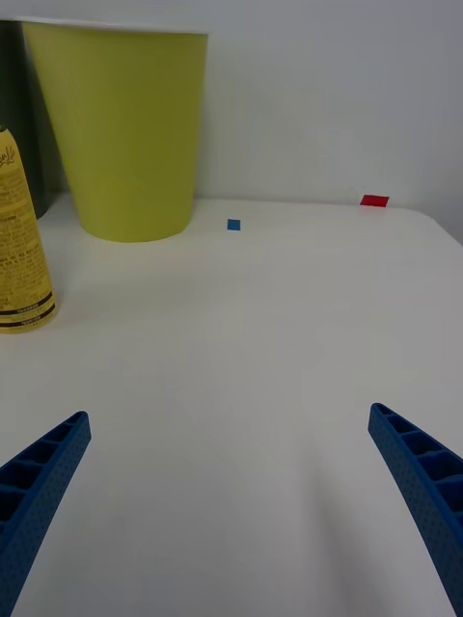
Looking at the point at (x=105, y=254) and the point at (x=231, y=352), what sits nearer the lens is the point at (x=231, y=352).
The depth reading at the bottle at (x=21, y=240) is 29.5 cm.
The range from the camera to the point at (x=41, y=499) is 10.0 cm.
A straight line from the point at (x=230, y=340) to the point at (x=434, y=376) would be 18.0 cm long.
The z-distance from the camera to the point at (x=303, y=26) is 49.6 cm.
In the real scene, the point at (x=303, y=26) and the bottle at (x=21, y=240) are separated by 46.1 cm, point to point.
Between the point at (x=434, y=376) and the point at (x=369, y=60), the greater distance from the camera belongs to the point at (x=369, y=60).
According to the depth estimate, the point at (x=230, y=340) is 34.6 cm from the camera.
